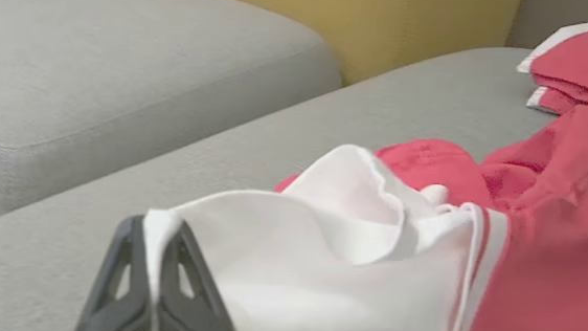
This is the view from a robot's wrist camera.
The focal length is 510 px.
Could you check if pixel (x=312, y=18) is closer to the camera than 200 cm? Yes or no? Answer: Yes
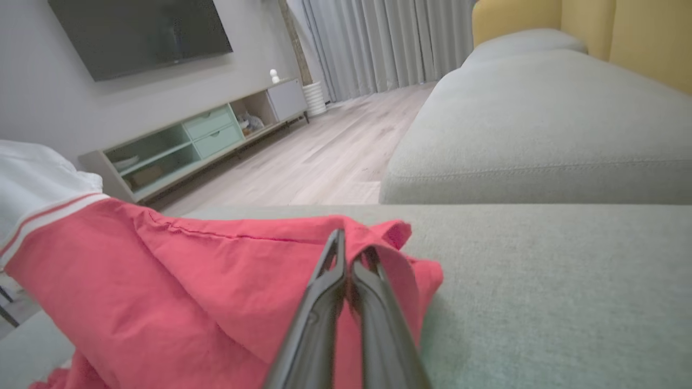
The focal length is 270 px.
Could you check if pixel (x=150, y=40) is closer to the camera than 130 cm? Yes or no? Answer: No
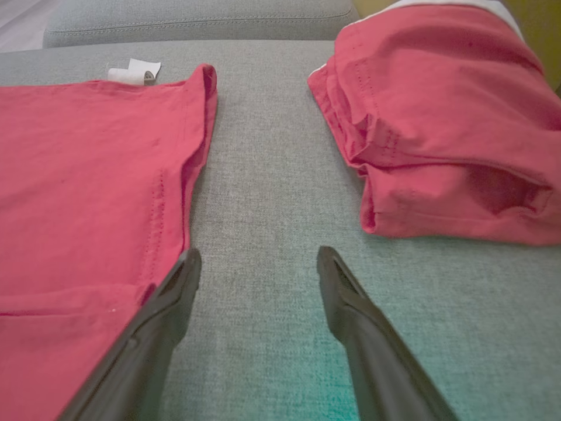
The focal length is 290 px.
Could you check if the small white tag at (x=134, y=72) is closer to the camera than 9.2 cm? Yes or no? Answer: No
